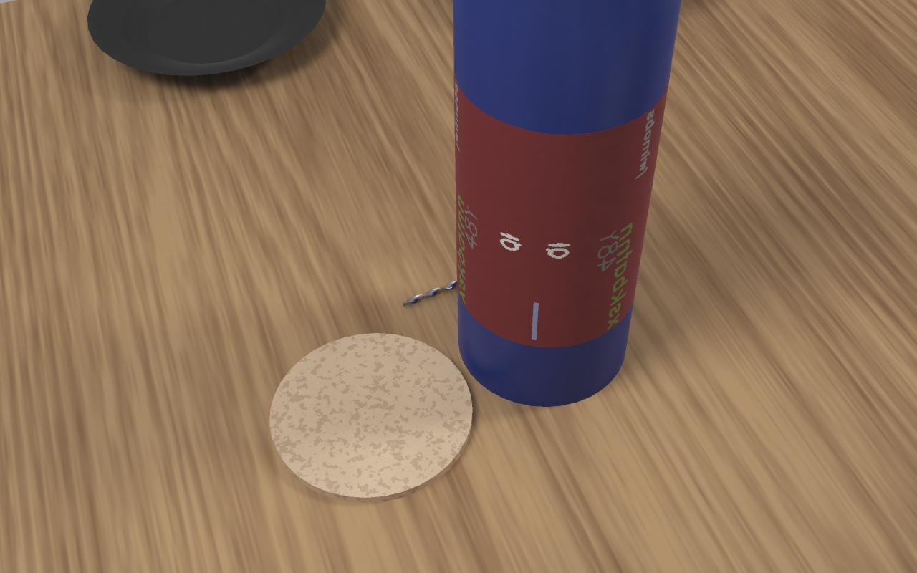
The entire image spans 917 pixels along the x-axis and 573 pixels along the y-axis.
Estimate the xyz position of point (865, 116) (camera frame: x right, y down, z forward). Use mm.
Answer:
(224, -94, 608)

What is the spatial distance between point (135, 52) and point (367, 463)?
313 mm

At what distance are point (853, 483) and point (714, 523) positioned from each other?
62 millimetres

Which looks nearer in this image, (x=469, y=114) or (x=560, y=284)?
(x=469, y=114)

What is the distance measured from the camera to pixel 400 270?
0.531 meters

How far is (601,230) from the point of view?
0.402 metres

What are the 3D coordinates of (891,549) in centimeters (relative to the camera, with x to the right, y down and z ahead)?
(16.8, 10.2, 42.7)

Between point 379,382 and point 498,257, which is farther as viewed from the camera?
point 379,382

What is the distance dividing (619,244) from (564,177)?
4.8cm

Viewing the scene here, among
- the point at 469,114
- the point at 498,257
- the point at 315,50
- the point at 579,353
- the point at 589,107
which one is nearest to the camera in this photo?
the point at 589,107

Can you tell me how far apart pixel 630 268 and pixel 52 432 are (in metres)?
0.252

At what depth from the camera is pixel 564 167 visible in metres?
0.376

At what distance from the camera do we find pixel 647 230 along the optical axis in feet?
1.799

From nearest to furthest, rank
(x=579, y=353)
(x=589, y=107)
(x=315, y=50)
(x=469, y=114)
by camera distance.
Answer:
(x=589, y=107) < (x=469, y=114) < (x=579, y=353) < (x=315, y=50)

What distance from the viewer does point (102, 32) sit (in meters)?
0.641

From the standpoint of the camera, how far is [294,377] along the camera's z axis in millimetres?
482

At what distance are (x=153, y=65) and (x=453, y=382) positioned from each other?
0.903 feet

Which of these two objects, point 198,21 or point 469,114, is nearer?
point 469,114

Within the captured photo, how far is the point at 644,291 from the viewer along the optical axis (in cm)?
52.1

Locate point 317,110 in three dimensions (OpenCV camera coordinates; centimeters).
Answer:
(-7.9, -9.8, 61.6)

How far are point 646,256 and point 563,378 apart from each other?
103mm

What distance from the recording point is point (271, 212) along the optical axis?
0.560m

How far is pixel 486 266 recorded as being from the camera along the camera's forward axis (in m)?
0.427
